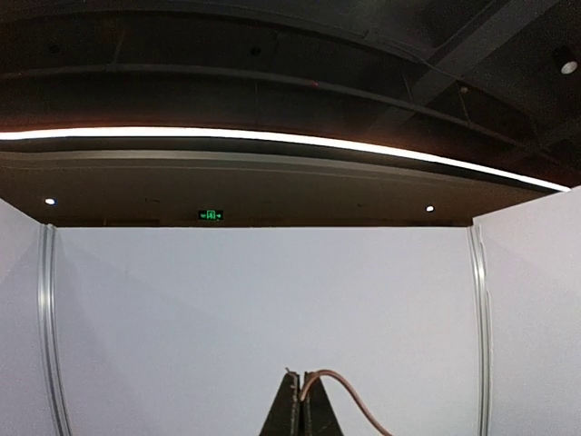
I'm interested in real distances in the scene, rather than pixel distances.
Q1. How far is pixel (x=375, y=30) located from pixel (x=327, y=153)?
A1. 158.3 centimeters

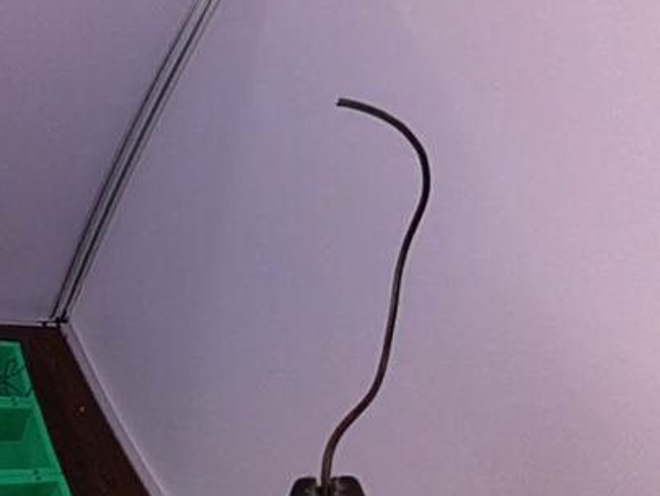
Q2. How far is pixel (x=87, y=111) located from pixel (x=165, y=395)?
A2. 46.2 centimeters

